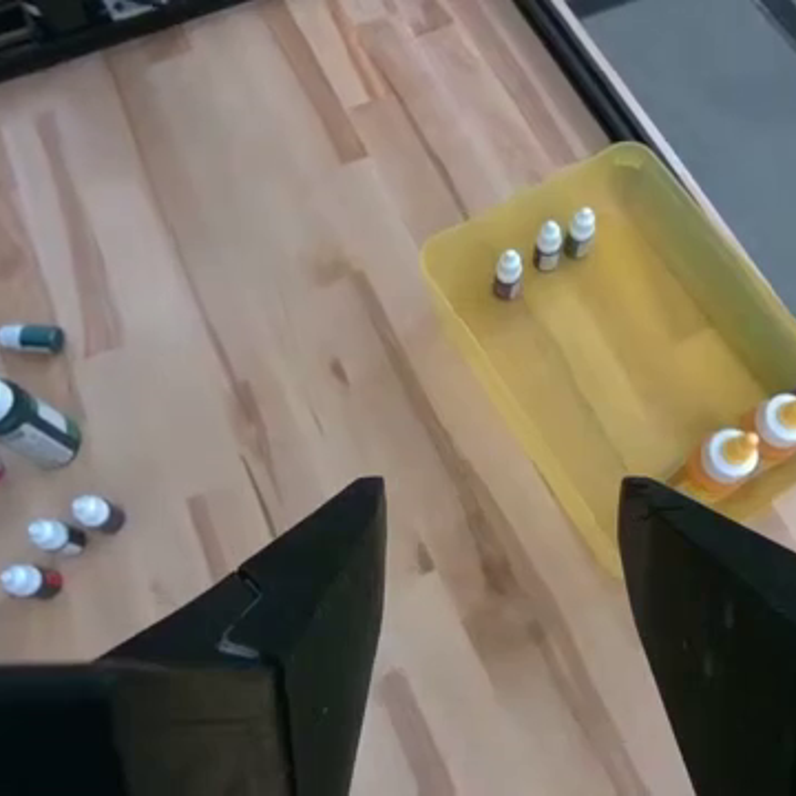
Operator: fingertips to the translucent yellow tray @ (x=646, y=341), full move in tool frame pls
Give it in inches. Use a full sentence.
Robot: Go 5.2 in to the right, 3.7 in down and 16.0 in forward.
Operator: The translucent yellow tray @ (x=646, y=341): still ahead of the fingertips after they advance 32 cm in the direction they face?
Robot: yes
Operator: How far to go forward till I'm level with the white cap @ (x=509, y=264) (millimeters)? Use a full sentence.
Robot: In the gripper's forward direction, the gap from the tips to the white cap @ (x=509, y=264) measures 401 mm.
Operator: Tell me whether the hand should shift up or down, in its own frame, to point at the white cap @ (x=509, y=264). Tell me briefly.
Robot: It's down in the gripper's frame.
